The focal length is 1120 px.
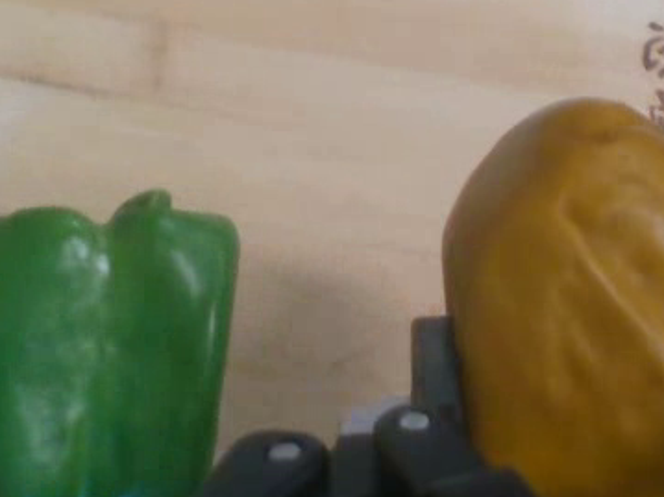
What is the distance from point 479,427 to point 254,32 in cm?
19.8

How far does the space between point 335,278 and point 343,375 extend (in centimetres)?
2.8

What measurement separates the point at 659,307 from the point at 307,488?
63 mm

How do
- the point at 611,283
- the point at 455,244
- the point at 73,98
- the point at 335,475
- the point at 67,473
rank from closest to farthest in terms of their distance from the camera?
the point at 335,475, the point at 611,283, the point at 455,244, the point at 67,473, the point at 73,98

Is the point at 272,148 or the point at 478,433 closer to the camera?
the point at 478,433

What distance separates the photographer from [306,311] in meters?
0.322

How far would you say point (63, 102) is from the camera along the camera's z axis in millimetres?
327

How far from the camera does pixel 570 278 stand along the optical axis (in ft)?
0.540

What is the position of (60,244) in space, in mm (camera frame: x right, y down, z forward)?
(-61, -1, 257)

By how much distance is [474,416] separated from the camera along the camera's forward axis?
0.170 m

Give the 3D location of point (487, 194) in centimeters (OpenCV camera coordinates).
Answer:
(2.5, -0.9, 18.2)

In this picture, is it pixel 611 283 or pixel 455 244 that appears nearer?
pixel 611 283

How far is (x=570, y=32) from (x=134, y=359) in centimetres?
17.6

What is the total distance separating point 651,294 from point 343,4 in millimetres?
202

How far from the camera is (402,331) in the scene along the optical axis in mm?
324

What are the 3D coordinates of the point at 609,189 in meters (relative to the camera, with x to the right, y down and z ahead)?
(0.042, -0.009, 0.169)

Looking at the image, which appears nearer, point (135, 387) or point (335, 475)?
point (335, 475)

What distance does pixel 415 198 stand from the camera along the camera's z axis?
0.333 meters

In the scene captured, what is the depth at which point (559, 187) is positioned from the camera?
0.170 m

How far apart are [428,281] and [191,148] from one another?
0.261 ft

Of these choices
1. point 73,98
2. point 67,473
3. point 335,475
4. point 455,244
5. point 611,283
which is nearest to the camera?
point 335,475

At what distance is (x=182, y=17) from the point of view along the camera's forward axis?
0.337 m

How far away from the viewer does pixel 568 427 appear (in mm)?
163
